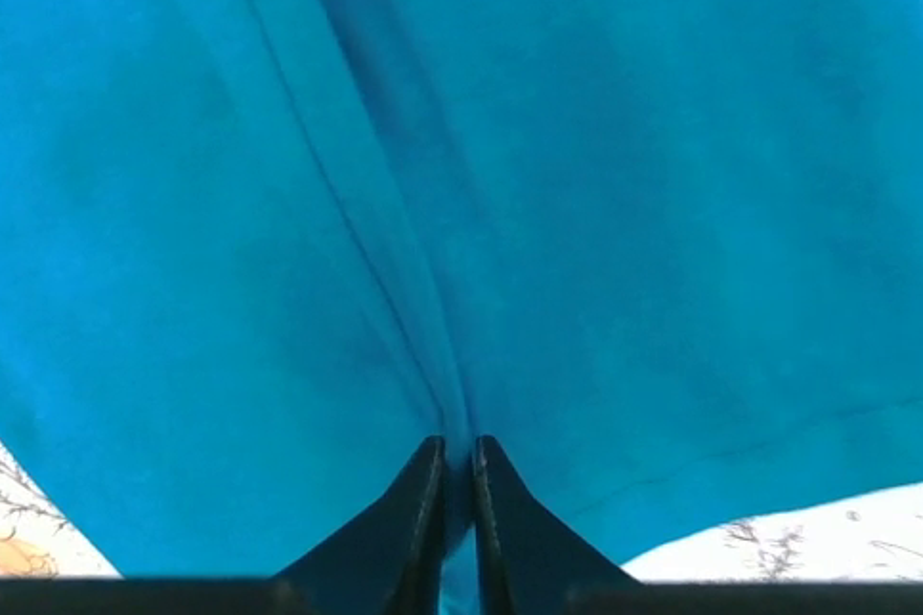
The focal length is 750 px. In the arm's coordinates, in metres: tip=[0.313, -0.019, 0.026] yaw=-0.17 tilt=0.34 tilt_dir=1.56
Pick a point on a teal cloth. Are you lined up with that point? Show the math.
Teal cloth: pixel (255, 188)
Where the gripper would land: (462, 412)
Error right in the image ~ -0.039 m
Error up in the image ~ 0.048 m
Image right, in the arm's axes = (cos(yaw), sin(yaw)) = (cos(-0.17), sin(-0.17)) = (0.986, -0.169)
Image up, in the arm's axes = (-sin(yaw), cos(yaw)) = (0.169, 0.986)
Move = error right * image right + error up * image up = -0.039 * (0.986, -0.169) + 0.048 * (0.169, 0.986) = (-0.030, 0.054) m
New position = tip + move = (0.313, -0.019) + (-0.030, 0.054) = (0.283, 0.035) m
Length of the move = sqrt((-0.030)**2 + 0.054**2) = 0.062 m
Lined up (within 0.02 m)? 0.062 >= 0.02, so no
